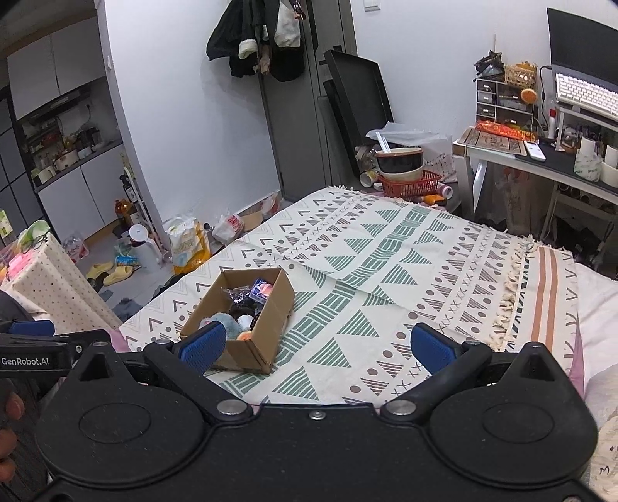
Prompt: Between the spot at pixel (x=421, y=396) and the spot at pixel (x=312, y=77), what's closest to the camera?
Response: spot at pixel (x=421, y=396)

Prompt: From where this photo was taken, how far away is the desk near (x=540, y=167) in millimeters? Digits only.
Response: 530

Prompt: what is distance of the spot at pixel (x=118, y=261) to the camera
Report lengths in millimeters. Digits only.
Response: 1563

Prompt: Does this frame include the box?
Response: yes

